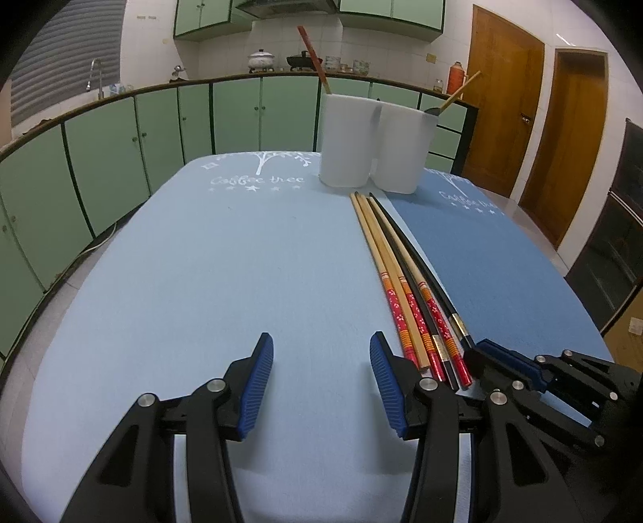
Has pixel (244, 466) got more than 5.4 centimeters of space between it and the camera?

yep

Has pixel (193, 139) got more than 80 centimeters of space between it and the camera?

yep

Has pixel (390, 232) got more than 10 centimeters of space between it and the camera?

yep

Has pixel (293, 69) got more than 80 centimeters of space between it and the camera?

yep

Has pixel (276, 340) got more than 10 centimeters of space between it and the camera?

yep

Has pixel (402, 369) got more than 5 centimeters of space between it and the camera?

yep

